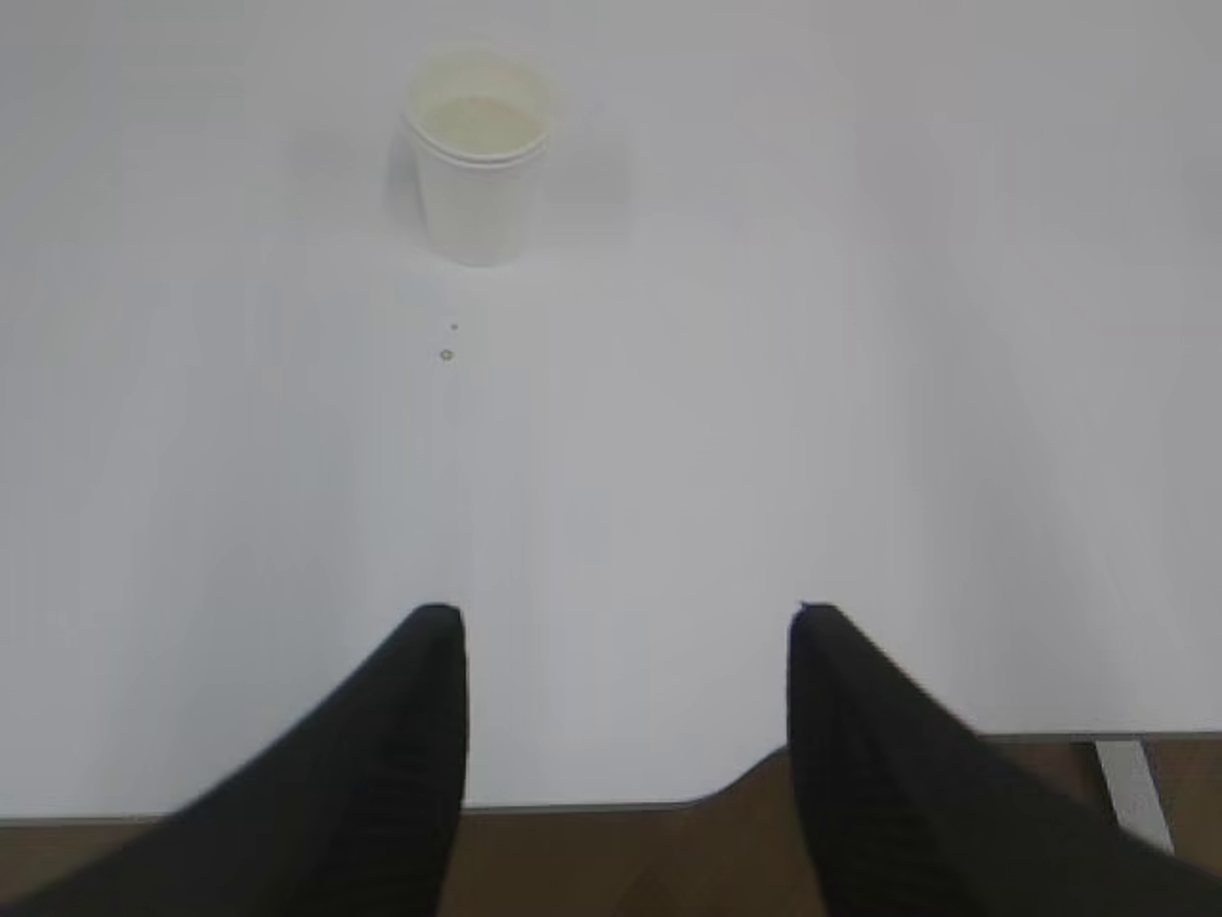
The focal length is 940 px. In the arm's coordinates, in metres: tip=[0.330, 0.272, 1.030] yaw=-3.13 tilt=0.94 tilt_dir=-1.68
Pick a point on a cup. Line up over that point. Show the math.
Cup: pixel (478, 155)
Spot straight below the gripper: (485, 904)
Error right in the image ≈ -0.034 m
Error up in the image ≈ 0.293 m
Image right, in the arm's axes = (cos(yaw), sin(yaw)) = (cos(-3.13), sin(-3.13)) = (-1.000, -0.012)
Image up, in the arm's axes = (-sin(yaw), cos(yaw)) = (0.012, -1.000)
Move = error right × image right + error up × image up = -0.034 × (-1.000, -0.012) + 0.293 × (0.012, -1.000) = (0.038, -0.293) m
Goal = tip + move = (0.330, 0.272) + (0.038, -0.293) = (0.368, -0.021) m
Distance to move = √(0.038² + (-0.293)²) = 0.295 m
Lined up before moving (within 0.02 m)? 0.295 ≥ 0.02, so no
